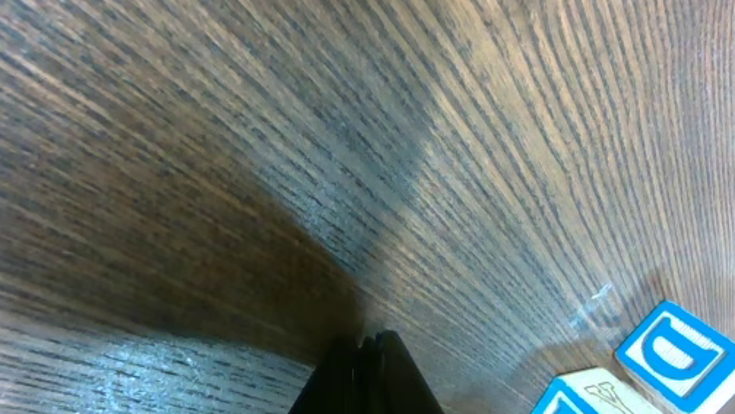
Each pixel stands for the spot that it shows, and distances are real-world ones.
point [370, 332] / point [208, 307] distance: 1.5 in.
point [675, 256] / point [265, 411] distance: 5.8 in.
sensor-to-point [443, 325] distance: 4.4 in.
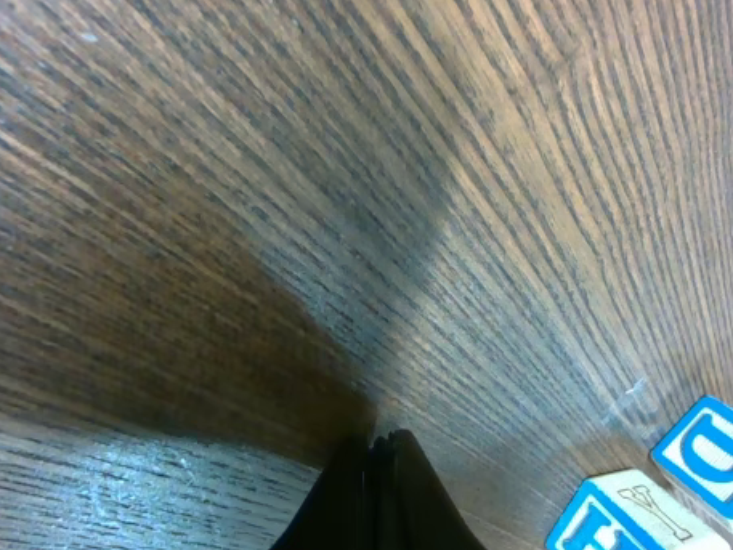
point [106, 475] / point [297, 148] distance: 2.1 in.
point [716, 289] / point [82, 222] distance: 6.0 in.
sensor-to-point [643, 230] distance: 4.3 in.
